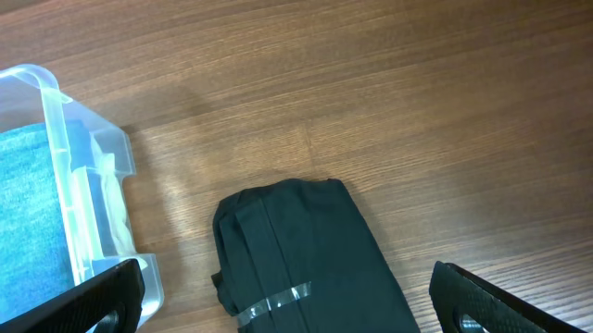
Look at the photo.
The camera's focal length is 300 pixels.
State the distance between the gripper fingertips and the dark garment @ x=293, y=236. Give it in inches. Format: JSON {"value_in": 8.8}
